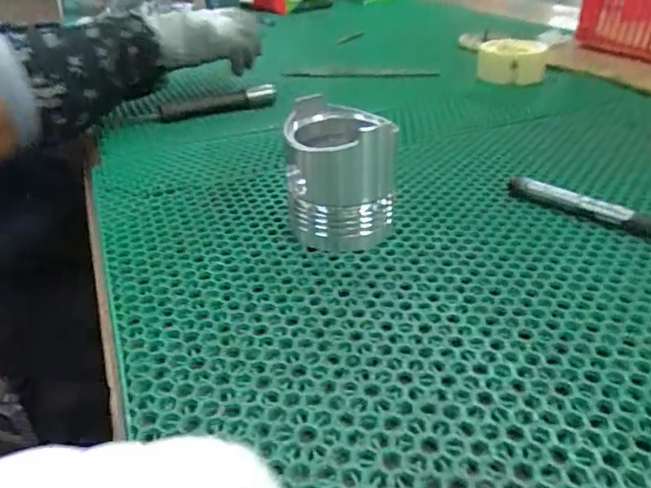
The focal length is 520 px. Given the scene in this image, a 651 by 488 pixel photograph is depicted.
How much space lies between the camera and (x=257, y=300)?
1.142 feet

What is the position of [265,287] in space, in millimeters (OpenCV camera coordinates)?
(-42, 31, 359)

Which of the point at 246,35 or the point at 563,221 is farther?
the point at 246,35

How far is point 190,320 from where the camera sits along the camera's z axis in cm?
33.3

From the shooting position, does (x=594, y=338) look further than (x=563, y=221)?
No

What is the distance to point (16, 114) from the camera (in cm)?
50.9

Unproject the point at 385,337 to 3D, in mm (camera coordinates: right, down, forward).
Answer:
(37, 57, 314)

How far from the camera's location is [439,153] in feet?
1.762

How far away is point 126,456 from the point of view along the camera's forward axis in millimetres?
129

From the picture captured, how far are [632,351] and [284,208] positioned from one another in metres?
0.277

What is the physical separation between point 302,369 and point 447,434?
8.6 cm

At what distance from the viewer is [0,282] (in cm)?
66.3

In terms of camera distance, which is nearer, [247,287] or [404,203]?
[247,287]

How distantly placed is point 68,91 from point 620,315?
52.7cm

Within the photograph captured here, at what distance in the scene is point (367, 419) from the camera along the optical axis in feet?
0.871

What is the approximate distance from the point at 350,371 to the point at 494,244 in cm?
17.1

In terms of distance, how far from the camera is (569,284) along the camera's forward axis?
1.151 feet

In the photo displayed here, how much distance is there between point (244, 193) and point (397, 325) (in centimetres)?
22.0

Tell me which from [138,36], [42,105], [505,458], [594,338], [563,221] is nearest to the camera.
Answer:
[505,458]

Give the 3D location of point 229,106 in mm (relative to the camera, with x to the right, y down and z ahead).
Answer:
(-123, -177, 662)

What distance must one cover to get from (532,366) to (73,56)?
19.60 inches

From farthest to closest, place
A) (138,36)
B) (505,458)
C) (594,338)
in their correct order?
(138,36) → (594,338) → (505,458)

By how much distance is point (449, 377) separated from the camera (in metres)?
0.286
